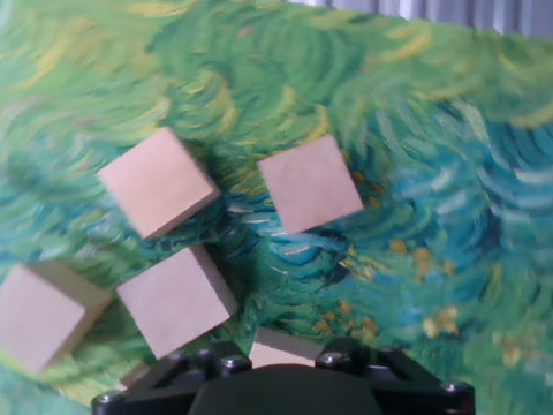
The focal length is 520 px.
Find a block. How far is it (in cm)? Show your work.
Pixel: (313, 191)
Endpoints: (273, 200), (348, 170)
Span in the image = √((348 − 273)² + (200 − 170)²) = 81 px
True span ≈ 5.7 cm
Distance = focal length × true span ÷ span in the image = 520 × 5.7 ÷ 81 = 36.6 cm
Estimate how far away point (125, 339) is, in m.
0.418
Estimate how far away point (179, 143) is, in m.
0.369
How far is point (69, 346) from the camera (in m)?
0.386
